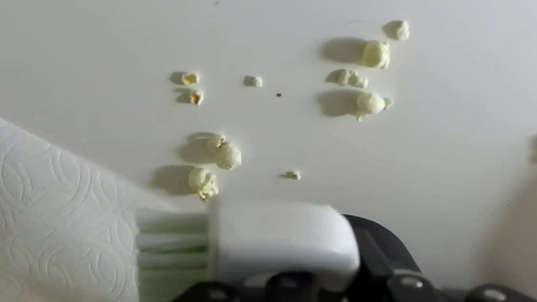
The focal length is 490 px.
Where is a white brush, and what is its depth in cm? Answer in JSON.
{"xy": [257, 238], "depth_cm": 13.5}
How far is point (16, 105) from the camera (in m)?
0.291
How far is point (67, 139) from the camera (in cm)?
30.5
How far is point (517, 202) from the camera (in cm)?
35.5
